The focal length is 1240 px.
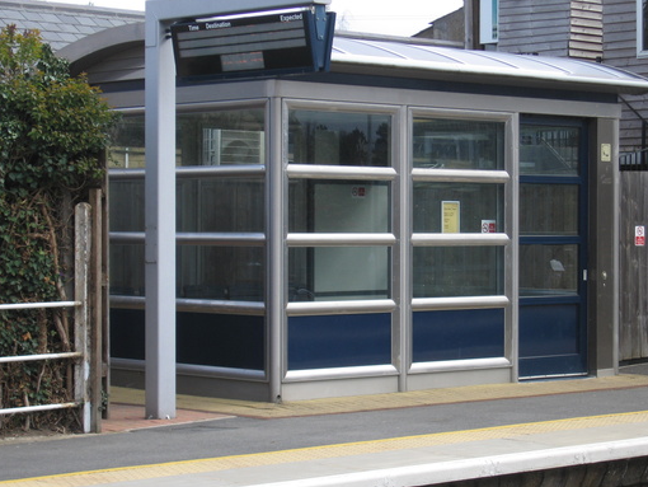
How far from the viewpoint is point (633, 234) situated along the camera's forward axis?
14.0 meters

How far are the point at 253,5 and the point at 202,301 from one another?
10.0 ft

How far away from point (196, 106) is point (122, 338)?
2.43 meters

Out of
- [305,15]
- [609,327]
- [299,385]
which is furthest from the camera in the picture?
[609,327]

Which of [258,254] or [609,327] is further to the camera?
[609,327]

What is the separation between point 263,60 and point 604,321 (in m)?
5.28

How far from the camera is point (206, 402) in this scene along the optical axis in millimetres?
10758

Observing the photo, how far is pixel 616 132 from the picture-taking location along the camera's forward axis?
12.9 m

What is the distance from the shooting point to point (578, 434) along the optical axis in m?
7.97

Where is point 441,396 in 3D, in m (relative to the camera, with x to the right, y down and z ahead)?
(1.05, 1.36, 11.06)

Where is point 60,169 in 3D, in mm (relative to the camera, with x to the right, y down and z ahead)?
(-1852, -518, 8739)

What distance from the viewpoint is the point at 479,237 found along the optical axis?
38.9 ft

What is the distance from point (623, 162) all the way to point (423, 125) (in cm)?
568

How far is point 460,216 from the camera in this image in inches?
466

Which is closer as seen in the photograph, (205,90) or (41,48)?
(41,48)

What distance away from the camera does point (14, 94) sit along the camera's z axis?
339 inches

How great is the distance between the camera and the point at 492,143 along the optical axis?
39.4 feet

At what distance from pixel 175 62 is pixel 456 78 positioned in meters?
2.98

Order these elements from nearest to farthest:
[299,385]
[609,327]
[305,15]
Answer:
[305,15], [299,385], [609,327]

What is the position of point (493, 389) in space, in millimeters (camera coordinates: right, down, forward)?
(1590, 1370, 11584)

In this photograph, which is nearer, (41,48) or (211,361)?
(41,48)

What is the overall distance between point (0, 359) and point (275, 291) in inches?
110

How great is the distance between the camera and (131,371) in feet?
38.8
